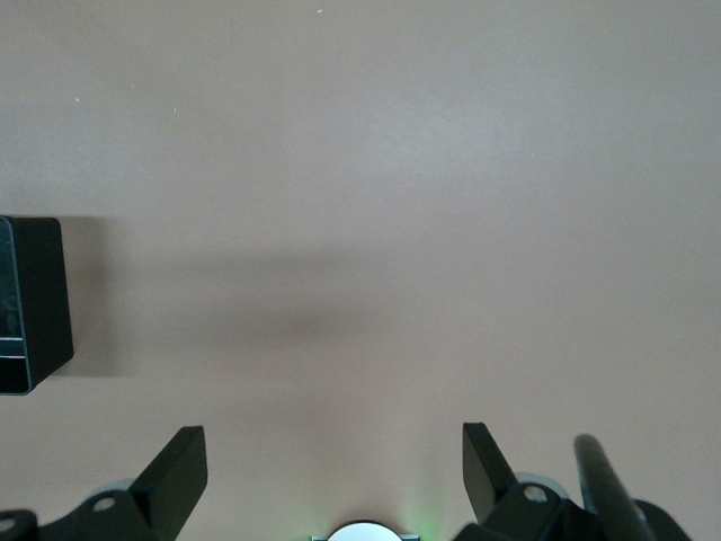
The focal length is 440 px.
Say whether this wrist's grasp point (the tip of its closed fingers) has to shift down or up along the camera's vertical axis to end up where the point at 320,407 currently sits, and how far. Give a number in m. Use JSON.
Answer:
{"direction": "down", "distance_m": 0.154}

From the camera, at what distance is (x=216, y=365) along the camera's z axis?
68.0 cm

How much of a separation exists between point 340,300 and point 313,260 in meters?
0.071

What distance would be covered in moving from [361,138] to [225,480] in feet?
1.939

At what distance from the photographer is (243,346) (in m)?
0.673

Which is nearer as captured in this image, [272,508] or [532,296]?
[532,296]

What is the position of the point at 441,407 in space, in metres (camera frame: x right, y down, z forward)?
(0.122, 0.213, 0.685)

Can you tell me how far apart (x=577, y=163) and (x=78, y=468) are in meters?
0.921

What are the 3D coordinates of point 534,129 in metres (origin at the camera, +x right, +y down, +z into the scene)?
(0.237, -0.198, 0.600)

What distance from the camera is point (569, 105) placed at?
0.593m

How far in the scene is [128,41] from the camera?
589 millimetres

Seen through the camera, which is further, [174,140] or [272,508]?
[272,508]

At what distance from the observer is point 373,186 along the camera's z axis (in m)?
0.620

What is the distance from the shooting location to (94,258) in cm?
65.0

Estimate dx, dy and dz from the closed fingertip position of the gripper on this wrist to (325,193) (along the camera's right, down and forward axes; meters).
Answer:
(-0.044, -0.173, 0.460)

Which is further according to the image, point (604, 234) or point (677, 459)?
point (677, 459)

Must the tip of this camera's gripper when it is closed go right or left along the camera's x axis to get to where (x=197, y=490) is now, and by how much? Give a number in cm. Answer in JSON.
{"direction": "left", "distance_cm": 4.3}

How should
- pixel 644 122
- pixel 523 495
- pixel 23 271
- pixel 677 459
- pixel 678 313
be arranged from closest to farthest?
pixel 523 495, pixel 23 271, pixel 644 122, pixel 678 313, pixel 677 459

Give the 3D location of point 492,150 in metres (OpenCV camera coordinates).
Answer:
(0.181, -0.170, 0.607)

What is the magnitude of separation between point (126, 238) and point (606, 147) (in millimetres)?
702

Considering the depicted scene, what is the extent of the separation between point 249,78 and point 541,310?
535mm

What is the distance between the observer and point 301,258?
643 mm

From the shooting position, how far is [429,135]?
60.5 cm

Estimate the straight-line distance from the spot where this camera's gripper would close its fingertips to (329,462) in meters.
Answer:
0.603

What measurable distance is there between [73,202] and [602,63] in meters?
0.769

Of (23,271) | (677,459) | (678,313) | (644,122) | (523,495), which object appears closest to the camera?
(523,495)

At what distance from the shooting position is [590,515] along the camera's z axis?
0.103 m
